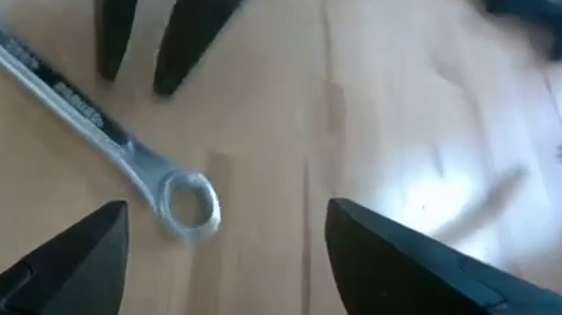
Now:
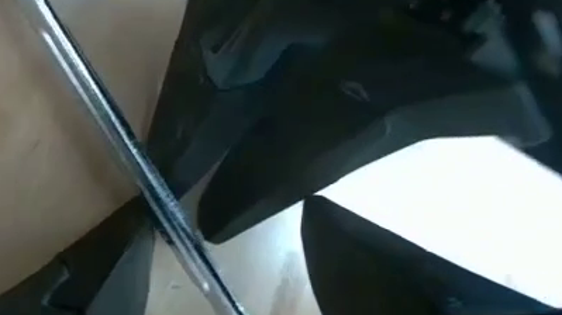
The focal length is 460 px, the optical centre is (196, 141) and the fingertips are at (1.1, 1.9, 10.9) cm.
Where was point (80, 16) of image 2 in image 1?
[14, 17]
